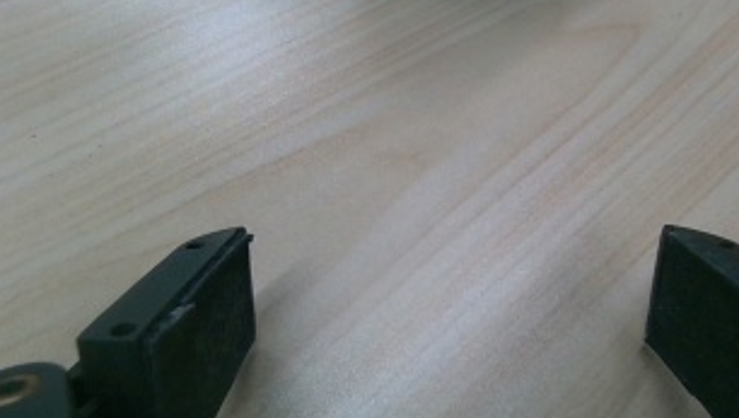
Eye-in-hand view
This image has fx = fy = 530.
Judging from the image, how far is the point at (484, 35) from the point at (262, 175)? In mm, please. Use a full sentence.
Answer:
The straight-line distance between the point at (484, 35) and the point at (262, 175) is 77 mm.
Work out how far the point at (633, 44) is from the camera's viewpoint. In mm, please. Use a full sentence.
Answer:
The z-distance from the camera to the point at (633, 44) is 150 mm.
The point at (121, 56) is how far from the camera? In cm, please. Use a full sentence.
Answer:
Measured from the camera, the point at (121, 56) is 15.1 cm away.
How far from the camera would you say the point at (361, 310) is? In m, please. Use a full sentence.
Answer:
Looking through the camera, the point at (361, 310) is about 0.111 m away.
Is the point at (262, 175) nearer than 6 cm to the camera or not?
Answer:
no
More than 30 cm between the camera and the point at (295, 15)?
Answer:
no
